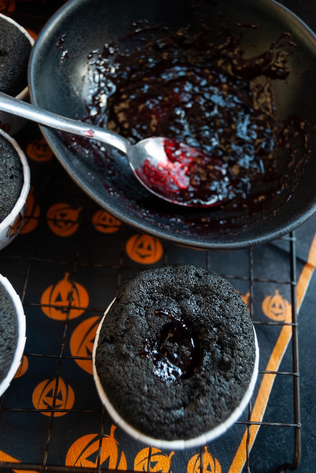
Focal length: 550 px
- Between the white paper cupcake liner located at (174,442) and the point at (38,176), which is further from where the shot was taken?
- the point at (38,176)
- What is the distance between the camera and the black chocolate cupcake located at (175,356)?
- 22.5 centimetres
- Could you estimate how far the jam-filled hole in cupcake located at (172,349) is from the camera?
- 22.6 centimetres
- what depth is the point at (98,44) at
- 27.9 centimetres
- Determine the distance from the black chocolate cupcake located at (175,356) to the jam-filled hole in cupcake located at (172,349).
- 0.3 centimetres
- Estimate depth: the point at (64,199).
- 29.2 centimetres
